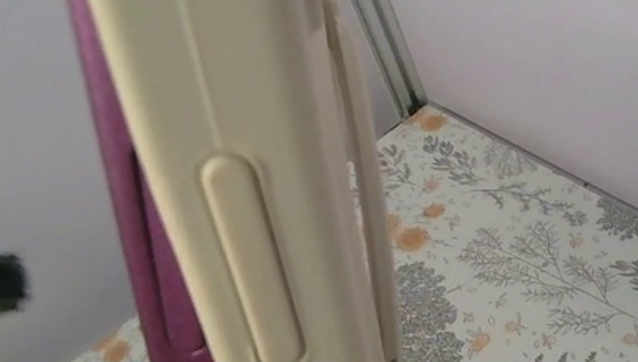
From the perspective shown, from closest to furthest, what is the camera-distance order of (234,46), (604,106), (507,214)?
(234,46)
(604,106)
(507,214)

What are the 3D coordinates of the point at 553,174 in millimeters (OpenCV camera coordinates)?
(217, -6, 609)

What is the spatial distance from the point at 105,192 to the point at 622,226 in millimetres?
497

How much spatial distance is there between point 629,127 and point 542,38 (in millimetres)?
98

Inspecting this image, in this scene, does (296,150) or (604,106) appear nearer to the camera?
(296,150)

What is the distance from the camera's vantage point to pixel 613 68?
47.5 cm

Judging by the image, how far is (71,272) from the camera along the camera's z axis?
0.73m

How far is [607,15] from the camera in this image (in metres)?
0.45

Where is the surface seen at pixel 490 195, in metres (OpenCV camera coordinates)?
(0.161, 0.013, 0.623)

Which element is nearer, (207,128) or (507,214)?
(207,128)

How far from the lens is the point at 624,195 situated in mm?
555

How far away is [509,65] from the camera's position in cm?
60.2

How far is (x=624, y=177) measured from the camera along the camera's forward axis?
540 mm

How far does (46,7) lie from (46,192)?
173 mm

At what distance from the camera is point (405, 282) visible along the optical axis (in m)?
0.59

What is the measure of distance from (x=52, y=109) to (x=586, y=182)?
49.4 cm

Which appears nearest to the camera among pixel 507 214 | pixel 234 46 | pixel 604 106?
pixel 234 46

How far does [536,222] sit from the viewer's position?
574mm

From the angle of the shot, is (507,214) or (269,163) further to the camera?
(507,214)

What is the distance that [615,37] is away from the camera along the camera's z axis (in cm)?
45.4

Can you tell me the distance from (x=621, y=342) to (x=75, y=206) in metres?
0.53

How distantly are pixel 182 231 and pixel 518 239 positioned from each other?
553 millimetres

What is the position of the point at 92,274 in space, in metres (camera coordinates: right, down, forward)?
(-0.238, 0.100, 0.740)
